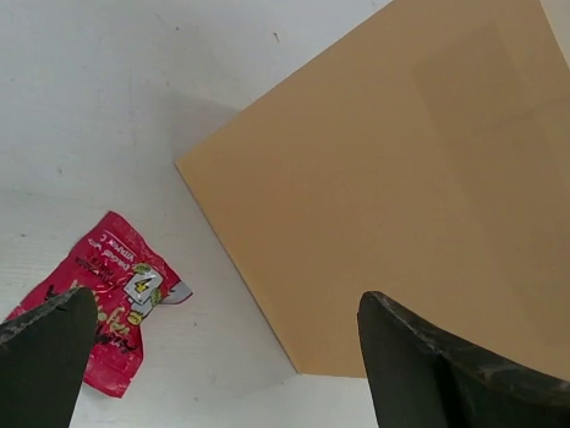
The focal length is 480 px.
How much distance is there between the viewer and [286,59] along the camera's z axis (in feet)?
1.604

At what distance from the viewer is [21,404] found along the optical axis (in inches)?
3.77

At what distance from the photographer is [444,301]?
0.278 metres

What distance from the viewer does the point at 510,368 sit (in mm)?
87

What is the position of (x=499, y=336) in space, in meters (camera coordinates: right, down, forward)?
(0.115, 0.067, 0.265)

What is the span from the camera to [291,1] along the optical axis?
512mm

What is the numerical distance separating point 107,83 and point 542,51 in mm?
290

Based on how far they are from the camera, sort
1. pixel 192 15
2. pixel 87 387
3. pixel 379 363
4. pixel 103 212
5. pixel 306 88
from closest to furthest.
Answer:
1. pixel 379 363
2. pixel 306 88
3. pixel 87 387
4. pixel 103 212
5. pixel 192 15

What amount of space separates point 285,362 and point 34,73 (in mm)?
297

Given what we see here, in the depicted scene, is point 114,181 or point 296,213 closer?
point 296,213

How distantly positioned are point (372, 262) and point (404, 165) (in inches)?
2.89

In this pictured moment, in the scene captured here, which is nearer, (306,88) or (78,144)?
(306,88)

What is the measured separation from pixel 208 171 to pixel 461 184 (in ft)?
0.622

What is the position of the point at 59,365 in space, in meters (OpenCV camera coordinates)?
(-0.058, 0.039, 0.116)

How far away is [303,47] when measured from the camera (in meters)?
0.508

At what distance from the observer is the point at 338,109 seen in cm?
26.2

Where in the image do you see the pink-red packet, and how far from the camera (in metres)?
[110, 297], 0.318 metres

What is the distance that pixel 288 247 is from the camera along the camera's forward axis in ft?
1.145
